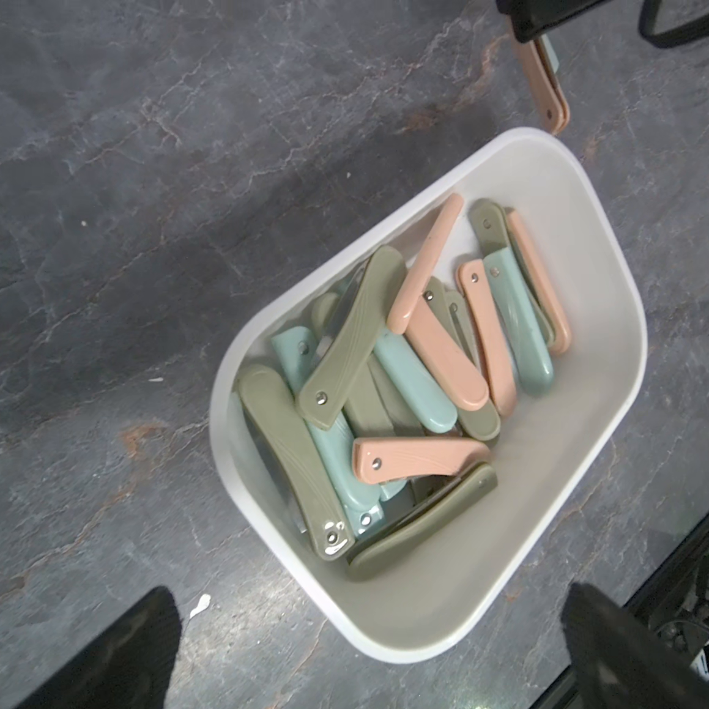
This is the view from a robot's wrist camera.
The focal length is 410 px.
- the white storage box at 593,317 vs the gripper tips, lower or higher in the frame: higher
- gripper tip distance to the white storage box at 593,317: 24.8 centimetres
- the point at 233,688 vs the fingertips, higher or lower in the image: lower
